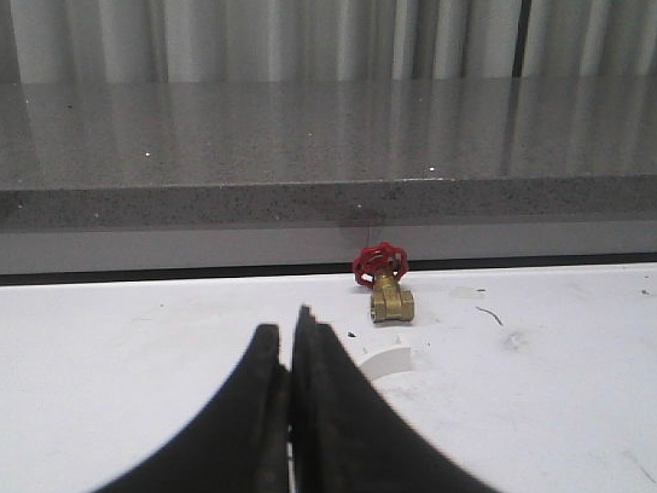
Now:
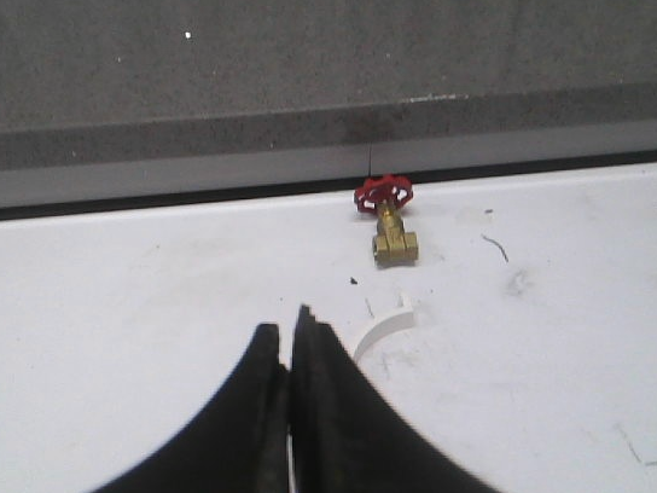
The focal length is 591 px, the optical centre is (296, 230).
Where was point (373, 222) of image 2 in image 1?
[371, 292]
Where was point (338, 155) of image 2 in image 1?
[339, 235]
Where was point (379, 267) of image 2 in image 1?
[377, 325]
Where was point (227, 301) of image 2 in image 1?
[226, 345]
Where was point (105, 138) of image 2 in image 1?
[128, 201]
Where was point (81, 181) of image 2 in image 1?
[97, 247]
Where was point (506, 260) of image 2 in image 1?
[500, 324]
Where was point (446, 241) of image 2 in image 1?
[441, 309]
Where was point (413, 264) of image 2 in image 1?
[410, 323]
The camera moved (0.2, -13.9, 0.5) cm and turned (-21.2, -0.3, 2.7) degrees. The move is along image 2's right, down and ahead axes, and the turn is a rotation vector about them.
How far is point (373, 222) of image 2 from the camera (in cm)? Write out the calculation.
Same point in image 1: (371, 292)
Lens distortion: small
With the camera's turn undone = (371, 292) rotated by (21.2, 0.3, -2.7) degrees = (374, 65)
Disparity in y = 65 - 222 = -157 px
Pixels from centre = 65 - 230 = -165 px
Depth = (focal length * move down - pixels from centre * move ahead) / disparity = (591 * (-13.9) - (-165) * 0.5) / (-157) = (-8214.9 - (-82.5)) / (-157) = -8132.4 / (-157) = 51.8 cm
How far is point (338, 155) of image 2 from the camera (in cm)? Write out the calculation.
Same point in image 1: (339, 235)
Lens distortion: small
With the camera's turn undone = (339, 235) rotated by (21.2, 0.3, -2.7) degrees = (340, 4)
Disparity in y = 4 - 155 = -151 px
Pixels from centre = 4 - 230 = -226 px
Depth = (focal length * move down - pixels from centre * move ahead) / disparity = (591 * (-13.9) - (-226) * 0.5) / (-151) = (-8214.9 - (-113)) / (-151) = -8101.9 / (-151) = 53.7 cm
